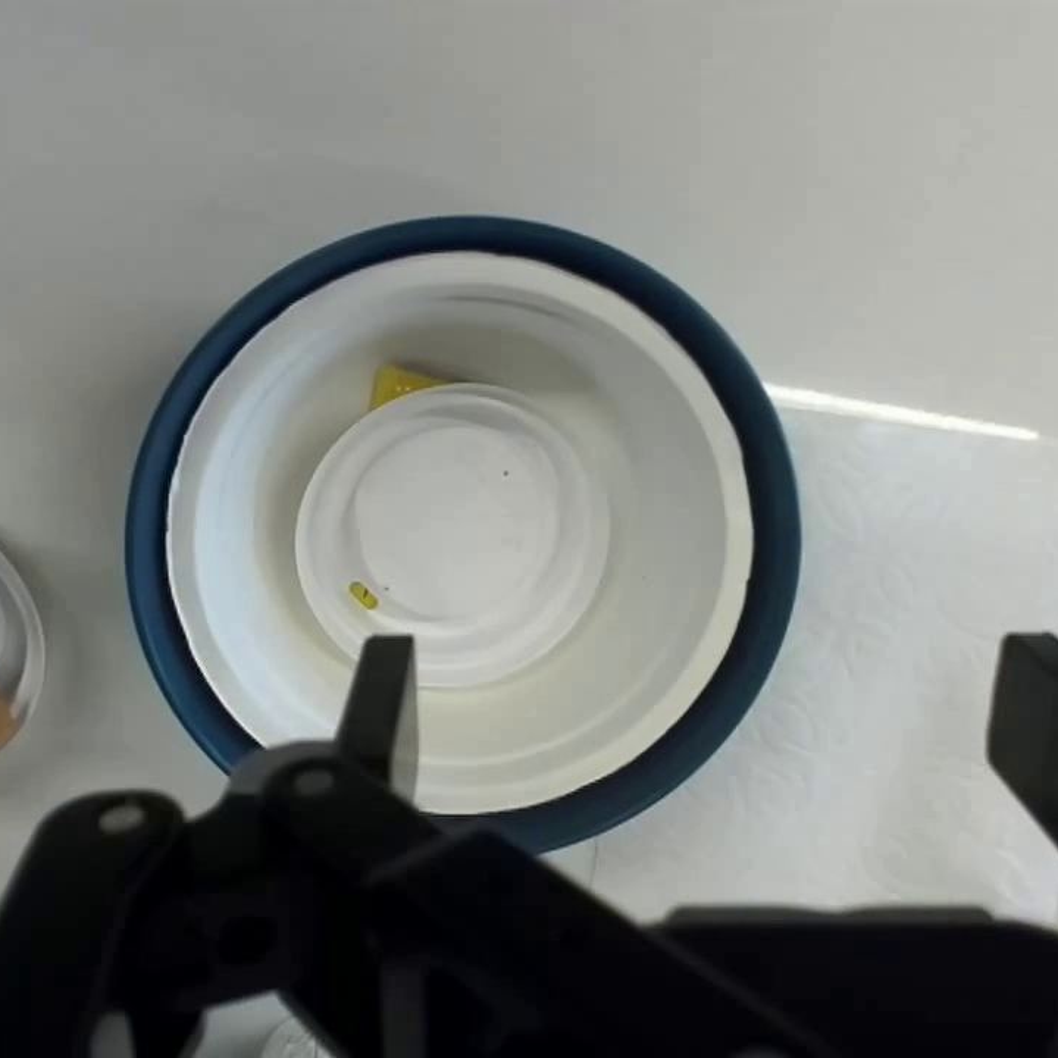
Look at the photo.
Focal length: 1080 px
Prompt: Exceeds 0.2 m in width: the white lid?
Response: nope

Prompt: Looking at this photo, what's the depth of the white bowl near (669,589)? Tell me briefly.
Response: Depth: 0.316 m.

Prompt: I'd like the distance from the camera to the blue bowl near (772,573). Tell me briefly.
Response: 0.297 m.

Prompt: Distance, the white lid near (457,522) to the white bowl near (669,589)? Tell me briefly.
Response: Roughly 0.070 m in a straight line.

